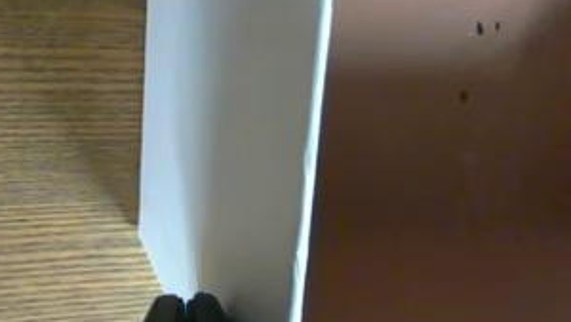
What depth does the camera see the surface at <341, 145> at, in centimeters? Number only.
17.5
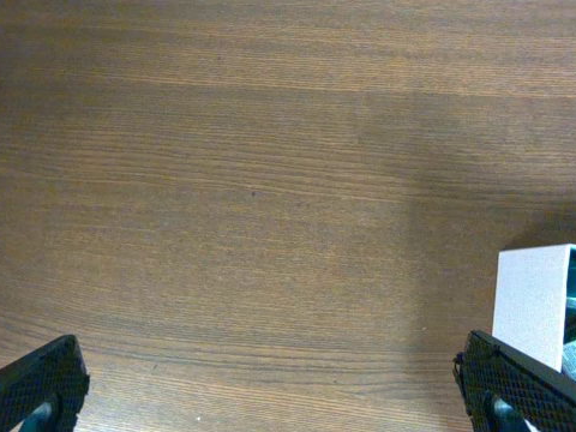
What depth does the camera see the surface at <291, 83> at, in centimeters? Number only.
38.4
